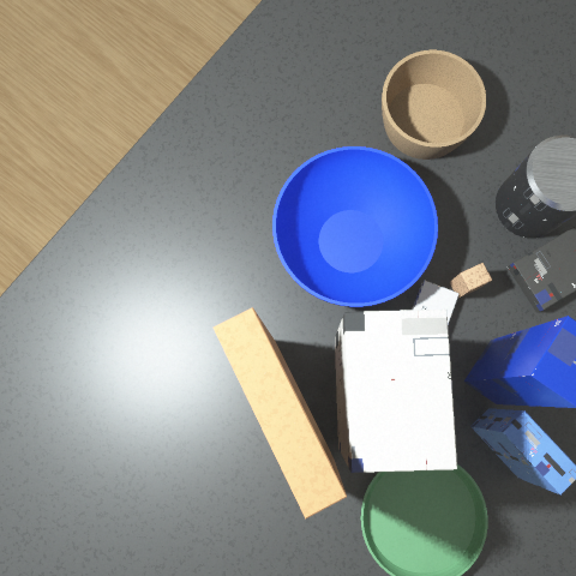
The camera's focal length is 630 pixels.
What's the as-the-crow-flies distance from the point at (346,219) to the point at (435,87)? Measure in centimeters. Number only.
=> 18
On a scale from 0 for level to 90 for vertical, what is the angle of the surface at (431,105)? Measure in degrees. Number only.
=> 0
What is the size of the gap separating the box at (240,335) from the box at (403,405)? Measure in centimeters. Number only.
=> 1
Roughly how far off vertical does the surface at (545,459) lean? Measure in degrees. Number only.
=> 90
